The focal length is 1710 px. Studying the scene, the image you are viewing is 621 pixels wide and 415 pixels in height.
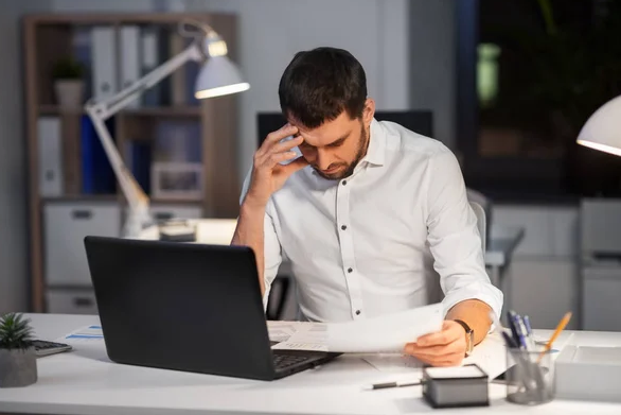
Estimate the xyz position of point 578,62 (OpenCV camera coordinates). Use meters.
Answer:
(1.25, -0.68, 7.96)

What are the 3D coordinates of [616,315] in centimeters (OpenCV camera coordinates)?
(131, 46, 731)

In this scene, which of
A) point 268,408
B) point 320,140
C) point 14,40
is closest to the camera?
point 268,408

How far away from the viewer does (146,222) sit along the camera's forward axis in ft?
21.4

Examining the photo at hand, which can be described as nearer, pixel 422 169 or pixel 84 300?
pixel 422 169

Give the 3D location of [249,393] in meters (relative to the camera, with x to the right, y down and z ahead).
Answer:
(-0.10, 0.31, 2.87)

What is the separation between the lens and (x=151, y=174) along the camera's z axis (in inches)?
302

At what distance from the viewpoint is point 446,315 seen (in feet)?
11.4

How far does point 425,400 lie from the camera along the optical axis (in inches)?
111

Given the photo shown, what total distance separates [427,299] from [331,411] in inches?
51.1

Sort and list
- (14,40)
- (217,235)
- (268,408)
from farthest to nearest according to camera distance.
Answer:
(14,40)
(217,235)
(268,408)

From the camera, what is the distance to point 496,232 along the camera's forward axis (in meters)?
6.71

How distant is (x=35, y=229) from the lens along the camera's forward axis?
764cm

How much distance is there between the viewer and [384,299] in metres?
3.94

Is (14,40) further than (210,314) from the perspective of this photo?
Yes

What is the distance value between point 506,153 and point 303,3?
1.66 m

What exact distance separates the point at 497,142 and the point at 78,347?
18.4 ft

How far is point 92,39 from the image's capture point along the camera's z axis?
7561 mm

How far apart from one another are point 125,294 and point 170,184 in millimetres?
4534

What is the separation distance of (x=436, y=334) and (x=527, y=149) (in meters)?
5.85

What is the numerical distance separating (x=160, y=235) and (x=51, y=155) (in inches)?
70.2

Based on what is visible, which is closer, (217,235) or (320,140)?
(320,140)

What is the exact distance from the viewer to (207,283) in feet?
9.69
